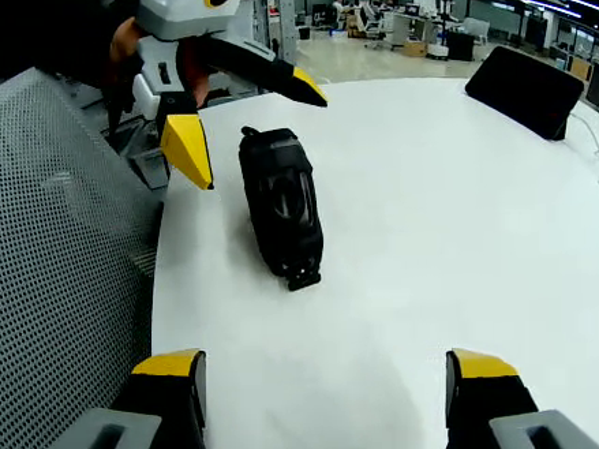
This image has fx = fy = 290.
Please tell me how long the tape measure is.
11 centimetres
